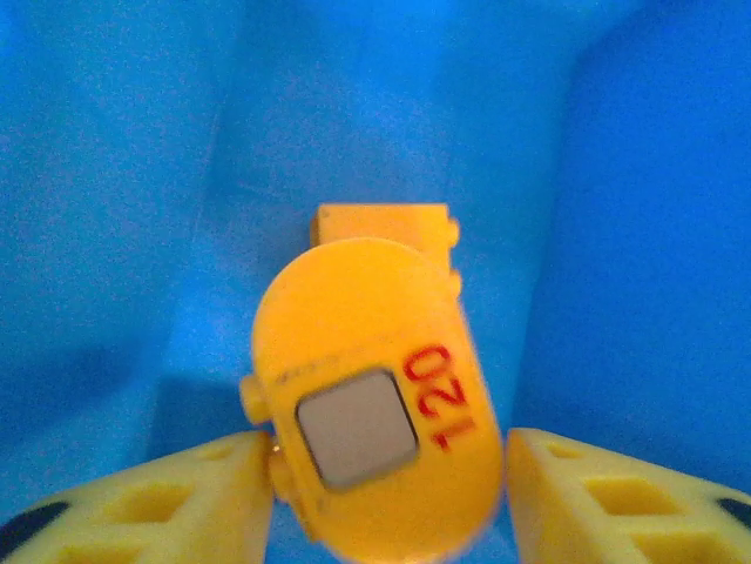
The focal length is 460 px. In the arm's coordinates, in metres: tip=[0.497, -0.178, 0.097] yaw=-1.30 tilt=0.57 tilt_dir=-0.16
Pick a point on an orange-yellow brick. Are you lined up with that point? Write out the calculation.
Orange-yellow brick: pixel (381, 221)
Where the gripper would land: (387, 456)
Error right in the picture ≈ 0.008 m
Error up in the picture ≈ 0.056 m
Picture right, in the arm's axes = (cos(yaw), sin(yaw)) = (cos(-1.30), sin(-1.30)) = (0.267, -0.964)
Picture up, in the arm's axes = (-sin(yaw), cos(yaw)) = (0.964, 0.267)
Move = error right × picture right + error up × picture up = 0.008 × (0.267, -0.964) + 0.056 × (0.964, 0.267) = (0.056, 0.007) m
Target = tip + move = (0.497, -0.178) + (0.056, 0.007) = (0.553, -0.171) m
Length of the move = √(0.056² + 0.007²) = 0.056 m
Lined up (within 0.02 m)? 0.056 ≥ 0.02, so no
